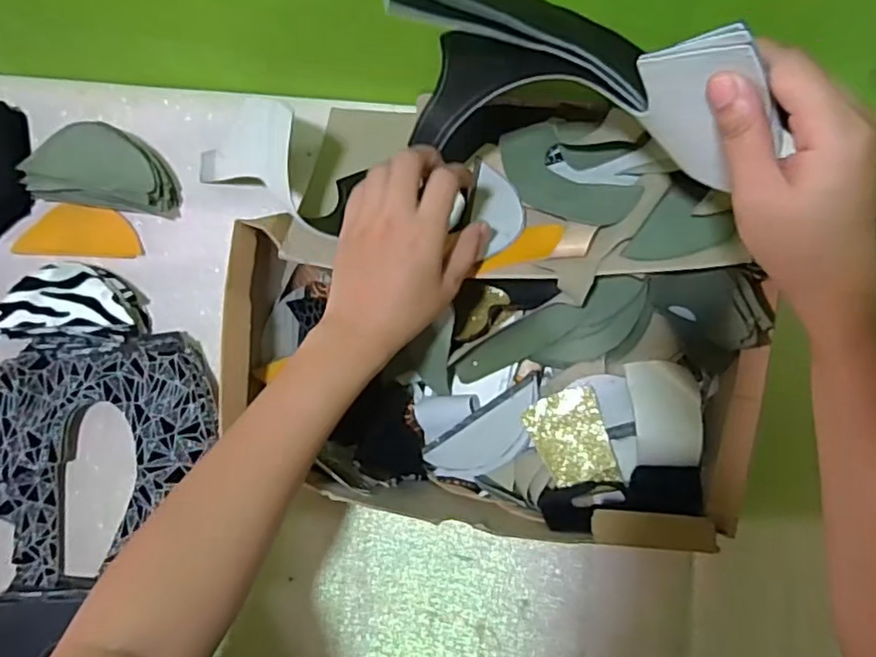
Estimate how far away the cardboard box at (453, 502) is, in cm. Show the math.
Endpoints: (222, 335), (747, 475)
Actual span: about 39.9 cm
Span in pixels = sqrt((747 - 222)^2 + (475 - 335)^2) = 543 px
Focal length: about 620 px
Distance from the camera = focal length * actual span / span in pixels = 620 * 39.9 / 543 = 45.6 cm
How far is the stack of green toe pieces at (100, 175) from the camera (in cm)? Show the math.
Endpoints: (18, 164), (180, 187)
Actual span: about 14.2 cm
Span in pixels = sqrt((180 - 18)^2 + (187 - 164)^2) = 164 px
Distance from the camera = focal length * actual span / span in pixels = 620 * 14.2 / 164 = 53.7 cm
